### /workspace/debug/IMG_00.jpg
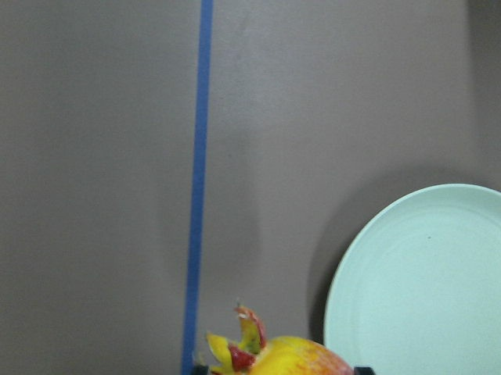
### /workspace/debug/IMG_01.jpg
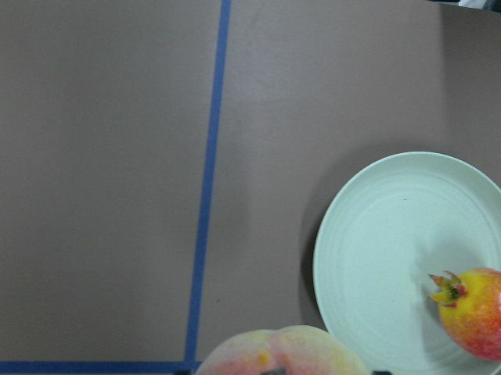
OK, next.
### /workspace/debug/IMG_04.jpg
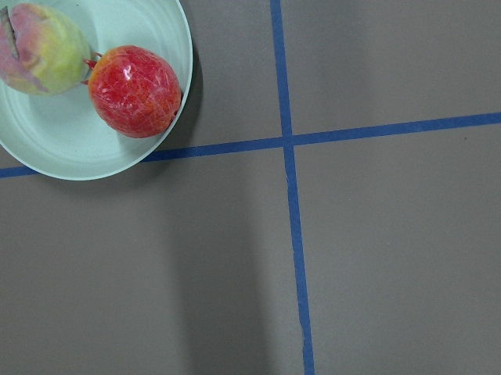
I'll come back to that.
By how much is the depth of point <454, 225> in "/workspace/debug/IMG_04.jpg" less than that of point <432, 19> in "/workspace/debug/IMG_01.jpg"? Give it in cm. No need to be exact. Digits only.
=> 8
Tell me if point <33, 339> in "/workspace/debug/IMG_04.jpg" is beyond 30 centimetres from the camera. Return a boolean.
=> True
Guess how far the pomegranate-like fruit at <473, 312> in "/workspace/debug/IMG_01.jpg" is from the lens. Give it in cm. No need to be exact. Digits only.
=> 32
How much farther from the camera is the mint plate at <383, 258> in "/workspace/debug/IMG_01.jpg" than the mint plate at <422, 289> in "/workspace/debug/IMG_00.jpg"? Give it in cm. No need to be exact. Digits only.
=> 5
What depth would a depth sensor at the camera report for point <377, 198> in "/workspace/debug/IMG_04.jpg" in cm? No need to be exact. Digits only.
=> 35
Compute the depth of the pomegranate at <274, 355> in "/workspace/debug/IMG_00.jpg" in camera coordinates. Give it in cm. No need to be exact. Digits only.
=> 16
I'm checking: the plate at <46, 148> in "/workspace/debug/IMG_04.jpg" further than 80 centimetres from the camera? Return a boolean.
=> False
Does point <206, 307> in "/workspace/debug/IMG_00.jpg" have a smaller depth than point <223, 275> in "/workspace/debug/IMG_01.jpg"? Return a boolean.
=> True
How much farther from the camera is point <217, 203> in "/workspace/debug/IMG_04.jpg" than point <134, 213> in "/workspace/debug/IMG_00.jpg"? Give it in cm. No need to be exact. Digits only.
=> 9
